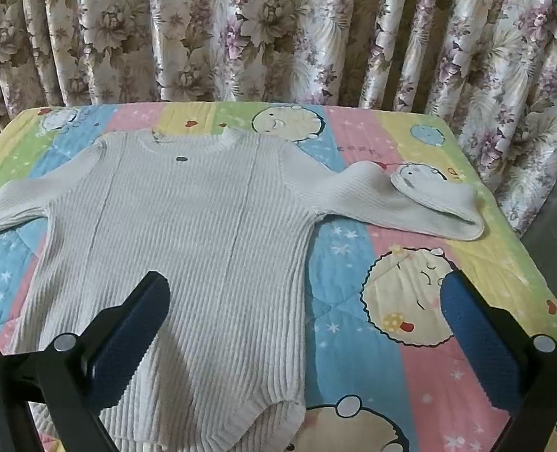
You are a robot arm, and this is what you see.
Operator: Work out how far the spot at (312,97) is from the camera's viewpoint.
Robot: Roughly 82.0 centimetres
Operator: the depth at the spot at (302,317)?
Robot: Roughly 32.9 centimetres
Operator: What distance separates the spot at (169,448) from the camera?
Robot: Roughly 22.7 centimetres
Operator: What's the camera depth reading for the spot at (492,150)?
Robot: Roughly 74.5 centimetres
Operator: Tell me the distance between the spot at (444,224) and the spot at (445,147).
Robot: Roughly 24.8 centimetres
